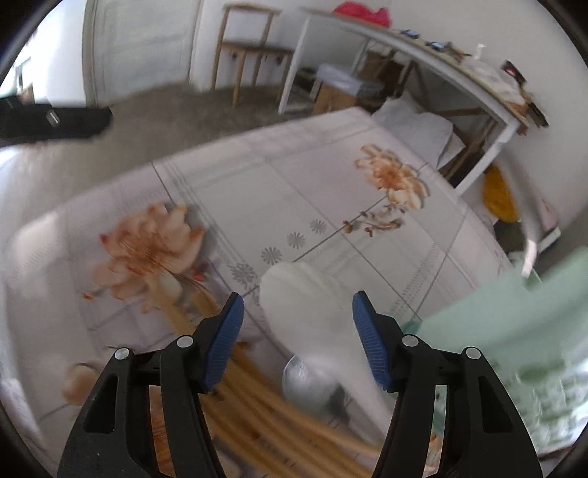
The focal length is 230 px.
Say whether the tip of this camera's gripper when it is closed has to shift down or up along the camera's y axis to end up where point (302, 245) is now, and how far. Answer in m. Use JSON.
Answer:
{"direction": "up", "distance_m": 0.033}

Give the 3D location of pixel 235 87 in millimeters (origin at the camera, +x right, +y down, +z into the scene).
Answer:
(-382, -909, 1071)

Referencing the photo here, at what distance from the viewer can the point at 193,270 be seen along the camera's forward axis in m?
0.132

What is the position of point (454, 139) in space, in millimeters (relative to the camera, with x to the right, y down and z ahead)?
(904, -595, 996)

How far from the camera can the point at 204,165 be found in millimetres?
185

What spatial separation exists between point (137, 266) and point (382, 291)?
0.176 m

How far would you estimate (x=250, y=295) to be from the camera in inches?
5.28

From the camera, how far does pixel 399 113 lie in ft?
3.331

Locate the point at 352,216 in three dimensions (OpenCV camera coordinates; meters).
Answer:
(0.047, -0.023, 0.199)

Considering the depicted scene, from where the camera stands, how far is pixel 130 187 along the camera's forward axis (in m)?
0.150

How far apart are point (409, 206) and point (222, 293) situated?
215 mm

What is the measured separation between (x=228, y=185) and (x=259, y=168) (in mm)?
37

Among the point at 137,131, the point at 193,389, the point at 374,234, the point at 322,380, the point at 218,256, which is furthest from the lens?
the point at 137,131

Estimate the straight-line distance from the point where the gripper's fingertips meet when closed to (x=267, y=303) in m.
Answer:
0.021

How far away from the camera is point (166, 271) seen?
125mm

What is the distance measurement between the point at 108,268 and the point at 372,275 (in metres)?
0.194

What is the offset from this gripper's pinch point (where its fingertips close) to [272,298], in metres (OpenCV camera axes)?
(-0.018, -0.002, 0.004)

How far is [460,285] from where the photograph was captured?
0.194 metres

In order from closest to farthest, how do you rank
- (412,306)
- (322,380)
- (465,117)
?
(322,380) → (412,306) → (465,117)

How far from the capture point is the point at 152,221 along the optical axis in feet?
0.460

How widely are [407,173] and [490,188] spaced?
1332 mm

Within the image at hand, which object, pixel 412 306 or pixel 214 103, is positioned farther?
pixel 214 103

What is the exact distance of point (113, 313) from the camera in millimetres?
98

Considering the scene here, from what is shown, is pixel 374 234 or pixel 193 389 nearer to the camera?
pixel 193 389

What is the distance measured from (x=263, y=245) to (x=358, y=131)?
0.243 meters

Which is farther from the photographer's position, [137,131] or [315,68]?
[315,68]

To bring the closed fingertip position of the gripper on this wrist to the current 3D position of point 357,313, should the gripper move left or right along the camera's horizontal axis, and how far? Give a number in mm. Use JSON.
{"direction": "right", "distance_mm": 27}
